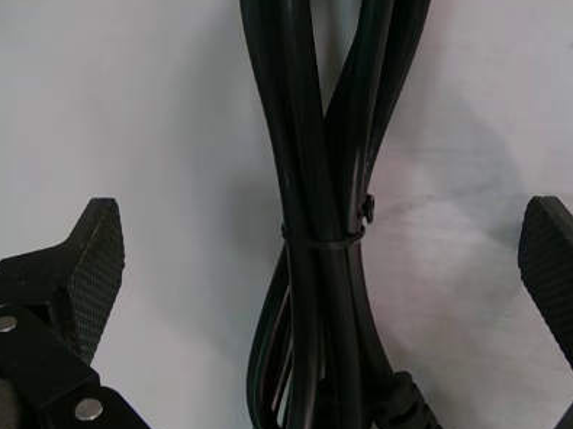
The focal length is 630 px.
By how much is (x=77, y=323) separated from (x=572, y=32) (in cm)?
13.1

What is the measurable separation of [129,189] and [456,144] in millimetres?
105

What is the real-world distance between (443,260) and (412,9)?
7.1cm

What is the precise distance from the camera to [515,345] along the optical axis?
0.591 ft

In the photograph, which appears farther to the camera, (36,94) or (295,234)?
(36,94)

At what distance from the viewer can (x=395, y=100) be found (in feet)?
0.52

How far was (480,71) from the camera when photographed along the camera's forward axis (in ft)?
0.53

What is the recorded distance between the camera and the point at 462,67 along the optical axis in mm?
162

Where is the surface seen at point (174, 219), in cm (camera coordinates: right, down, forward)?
(-3.6, 0.1, 20.6)

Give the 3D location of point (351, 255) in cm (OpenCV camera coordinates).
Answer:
(1.6, 1.0, 15.4)

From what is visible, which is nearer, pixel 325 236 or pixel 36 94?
pixel 325 236

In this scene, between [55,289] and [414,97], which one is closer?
[55,289]

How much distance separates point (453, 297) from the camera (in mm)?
182

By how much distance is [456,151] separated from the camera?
169 mm

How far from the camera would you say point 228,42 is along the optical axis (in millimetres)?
181

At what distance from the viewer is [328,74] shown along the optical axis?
16.8 cm

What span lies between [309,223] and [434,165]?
0.145 ft

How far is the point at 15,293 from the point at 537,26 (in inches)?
5.22

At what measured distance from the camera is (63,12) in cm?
19.5

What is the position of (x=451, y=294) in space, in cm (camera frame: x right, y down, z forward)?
(4.7, 2.3, 18.2)

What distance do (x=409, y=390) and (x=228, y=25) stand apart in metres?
0.11
